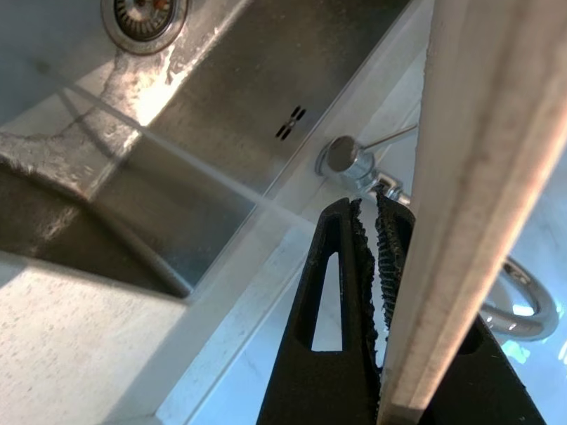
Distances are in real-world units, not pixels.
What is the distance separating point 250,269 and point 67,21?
0.336 metres

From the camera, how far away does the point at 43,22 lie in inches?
18.18

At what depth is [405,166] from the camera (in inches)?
23.23

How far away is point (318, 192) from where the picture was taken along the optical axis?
60.3 cm

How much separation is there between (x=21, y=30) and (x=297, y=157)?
0.304m

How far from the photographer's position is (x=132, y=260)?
540 millimetres

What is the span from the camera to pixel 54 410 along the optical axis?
1.401ft

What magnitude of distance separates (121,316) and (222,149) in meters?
0.250

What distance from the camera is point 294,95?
0.592 meters

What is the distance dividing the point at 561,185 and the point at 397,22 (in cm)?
30.0

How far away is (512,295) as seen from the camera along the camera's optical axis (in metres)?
0.473

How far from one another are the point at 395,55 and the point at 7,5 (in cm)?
42.4

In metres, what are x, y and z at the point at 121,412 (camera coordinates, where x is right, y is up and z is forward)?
(-0.184, -0.228, 0.526)

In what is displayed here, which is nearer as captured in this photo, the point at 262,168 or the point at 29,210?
the point at 29,210

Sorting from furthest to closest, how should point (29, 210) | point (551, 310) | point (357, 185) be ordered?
1. point (357, 185)
2. point (29, 210)
3. point (551, 310)

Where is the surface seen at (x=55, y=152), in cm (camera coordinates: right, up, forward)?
(-25.7, 6.8, 54.1)

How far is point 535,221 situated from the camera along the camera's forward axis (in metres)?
0.549

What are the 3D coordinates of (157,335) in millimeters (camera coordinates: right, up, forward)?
(-136, -134, 503)

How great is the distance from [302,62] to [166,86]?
7.08 inches

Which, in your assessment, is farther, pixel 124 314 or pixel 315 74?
pixel 315 74

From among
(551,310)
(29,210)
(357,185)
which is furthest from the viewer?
(357,185)

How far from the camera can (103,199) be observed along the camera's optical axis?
1.998 feet

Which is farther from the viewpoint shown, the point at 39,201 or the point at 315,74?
the point at 315,74
